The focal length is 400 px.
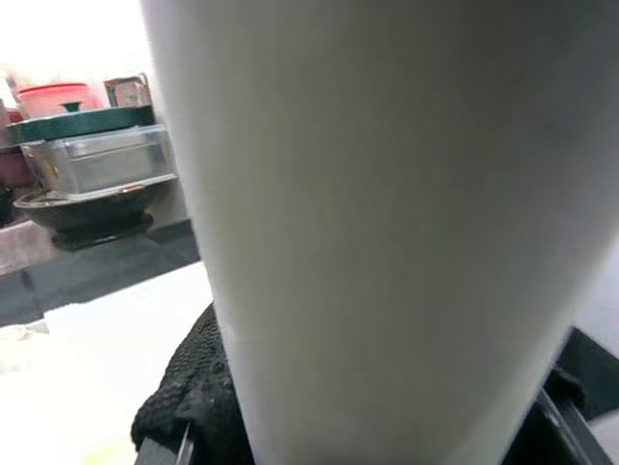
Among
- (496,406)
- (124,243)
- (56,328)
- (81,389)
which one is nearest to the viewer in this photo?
(496,406)

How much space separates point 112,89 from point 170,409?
1.258 m

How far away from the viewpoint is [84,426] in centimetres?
33.0

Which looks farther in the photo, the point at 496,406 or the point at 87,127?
the point at 87,127

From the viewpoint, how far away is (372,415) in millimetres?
63

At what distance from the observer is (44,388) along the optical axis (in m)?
0.374

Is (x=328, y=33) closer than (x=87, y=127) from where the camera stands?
Yes

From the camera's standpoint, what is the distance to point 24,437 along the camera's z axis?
31.7 centimetres

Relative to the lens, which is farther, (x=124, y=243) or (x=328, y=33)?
(x=124, y=243)

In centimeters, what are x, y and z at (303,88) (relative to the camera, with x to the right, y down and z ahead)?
(-0.1, -1.6, 4.5)

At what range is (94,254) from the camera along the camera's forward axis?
0.789m

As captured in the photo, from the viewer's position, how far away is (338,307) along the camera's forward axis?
0.056 meters

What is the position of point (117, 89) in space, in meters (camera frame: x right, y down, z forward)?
(-0.544, -0.397, 1.096)

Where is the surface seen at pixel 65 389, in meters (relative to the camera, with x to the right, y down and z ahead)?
(-0.235, 0.150, 0.373)

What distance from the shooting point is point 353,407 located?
0.063 meters

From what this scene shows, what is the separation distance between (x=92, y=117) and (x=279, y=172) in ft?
3.391

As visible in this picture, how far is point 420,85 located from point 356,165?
11mm

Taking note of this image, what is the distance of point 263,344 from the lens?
63 mm

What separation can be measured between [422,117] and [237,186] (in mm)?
25

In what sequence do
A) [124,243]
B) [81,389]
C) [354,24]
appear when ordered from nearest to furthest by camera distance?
1. [354,24]
2. [81,389]
3. [124,243]

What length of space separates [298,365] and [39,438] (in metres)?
0.364

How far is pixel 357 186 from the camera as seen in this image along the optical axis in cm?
4.8

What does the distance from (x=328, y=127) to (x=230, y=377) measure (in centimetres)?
4.7
